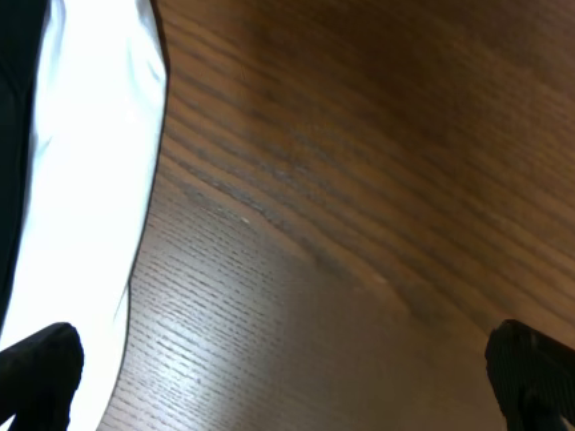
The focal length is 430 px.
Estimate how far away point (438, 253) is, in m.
0.234
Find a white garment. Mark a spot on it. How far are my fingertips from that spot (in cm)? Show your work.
Where the fingertips would meet: pixel (282, 345), depth ≈ 9.5 cm
White garment: pixel (101, 69), depth ≈ 20.9 cm
Ahead = object depth - fingertip depth = 20.9 - 9.5 = 11.4 cm
Right of the fingertips ≈ -8.9 cm
Down from the fingertips ≈ -9.3 cm
Straight-line distance = sqrt(ahead^2 + right^2 + down^2) = sqrt(11.4^2 + (-8.9)^2 + (-9.3)^2) = 17.2 cm
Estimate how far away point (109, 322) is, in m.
0.229
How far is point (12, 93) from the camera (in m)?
0.203
